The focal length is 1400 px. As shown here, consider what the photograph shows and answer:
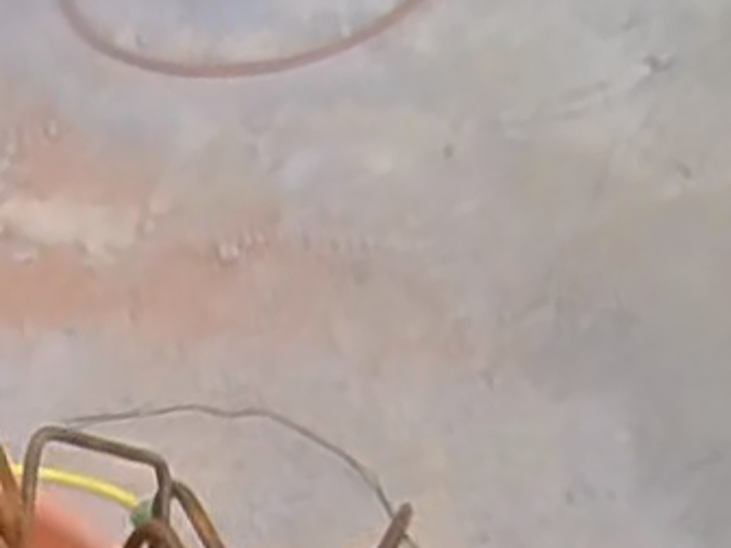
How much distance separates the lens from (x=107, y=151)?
124.6cm

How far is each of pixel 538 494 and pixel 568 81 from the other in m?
0.493

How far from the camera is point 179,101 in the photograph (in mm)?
1309

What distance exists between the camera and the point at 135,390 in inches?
42.45

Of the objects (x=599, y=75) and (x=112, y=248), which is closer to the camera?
(x=112, y=248)

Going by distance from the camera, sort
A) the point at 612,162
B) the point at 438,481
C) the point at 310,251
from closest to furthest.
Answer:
the point at 438,481 → the point at 310,251 → the point at 612,162

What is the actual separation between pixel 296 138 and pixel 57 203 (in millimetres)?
239

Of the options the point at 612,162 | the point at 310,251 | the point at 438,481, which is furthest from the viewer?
the point at 612,162

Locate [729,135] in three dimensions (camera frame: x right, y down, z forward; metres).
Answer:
(0.349, -0.134, 1.372)

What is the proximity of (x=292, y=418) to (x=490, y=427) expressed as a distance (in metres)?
0.153

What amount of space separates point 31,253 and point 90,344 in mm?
113

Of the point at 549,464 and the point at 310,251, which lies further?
the point at 310,251

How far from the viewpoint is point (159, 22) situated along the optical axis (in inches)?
54.43

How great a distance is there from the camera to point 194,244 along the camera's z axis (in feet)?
3.879

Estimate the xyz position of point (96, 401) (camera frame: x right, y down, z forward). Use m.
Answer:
(-0.205, 0.097, 1.069)

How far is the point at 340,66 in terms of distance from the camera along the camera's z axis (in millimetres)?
1374

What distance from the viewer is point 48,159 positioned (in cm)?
123.1

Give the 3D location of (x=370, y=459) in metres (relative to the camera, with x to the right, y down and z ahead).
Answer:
(0.003, 0.140, 1.074)

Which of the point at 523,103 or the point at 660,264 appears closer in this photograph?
the point at 660,264

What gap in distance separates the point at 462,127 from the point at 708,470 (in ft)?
1.317

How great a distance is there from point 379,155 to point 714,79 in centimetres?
37.5

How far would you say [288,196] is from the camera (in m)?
1.249

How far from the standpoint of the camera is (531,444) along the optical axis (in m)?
1.097
